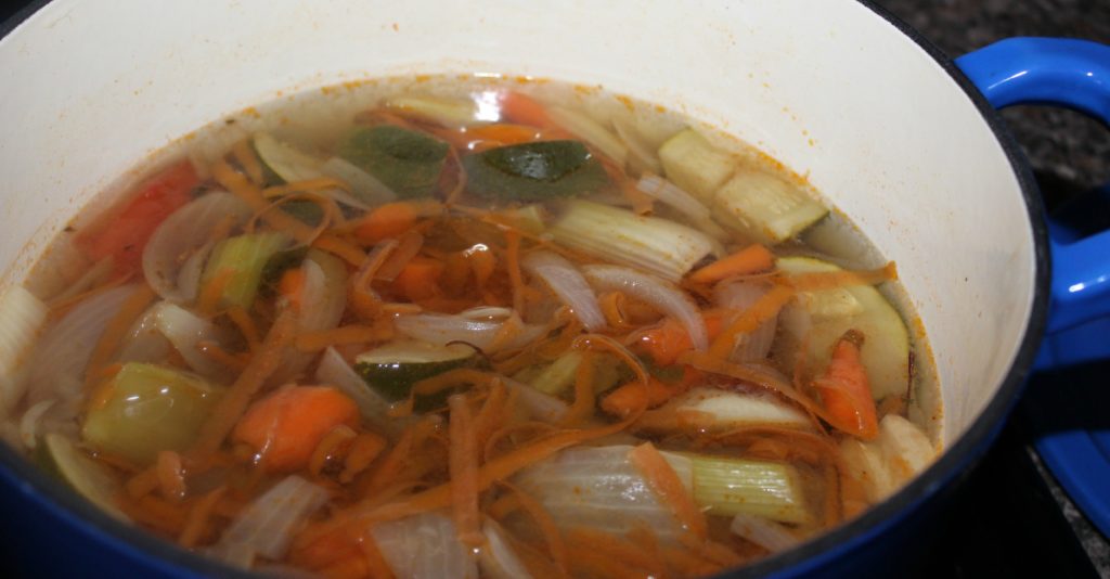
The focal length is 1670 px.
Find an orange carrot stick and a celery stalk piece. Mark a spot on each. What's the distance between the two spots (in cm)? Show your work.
Orange carrot stick: pixel (464, 473), depth ~ 40.0 cm
Celery stalk piece: pixel (602, 491), depth ~ 40.1 cm
Difference across the image ~ 3.3 cm
Depth difference = 40.1 - 40.0 = 0.1 cm
Distance = sqrt(difference across the image**2 + depth difference**2) = sqrt(3.3**2 + 0.1**2) = 3.3 cm
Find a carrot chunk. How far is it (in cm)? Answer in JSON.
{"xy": [294, 424], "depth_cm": 41.3}
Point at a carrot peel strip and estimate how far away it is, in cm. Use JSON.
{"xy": [669, 488], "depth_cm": 40.2}
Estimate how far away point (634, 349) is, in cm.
44.4
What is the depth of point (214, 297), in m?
0.451
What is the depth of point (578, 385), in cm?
43.3
